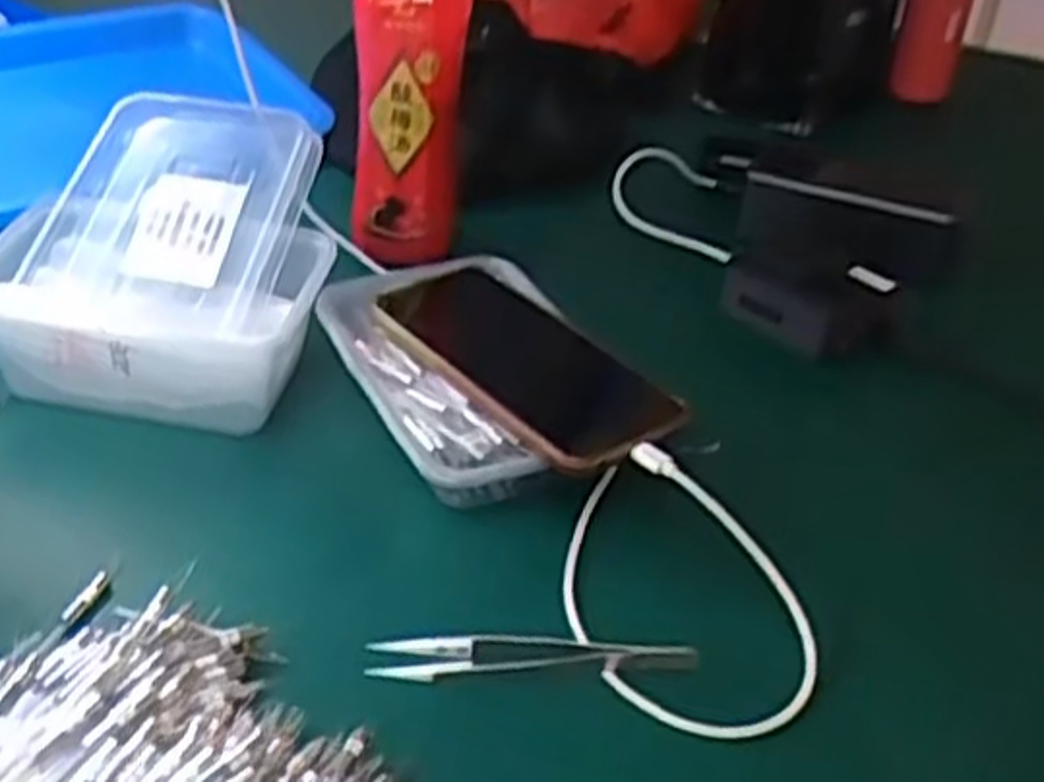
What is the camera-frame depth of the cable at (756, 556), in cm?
47.9
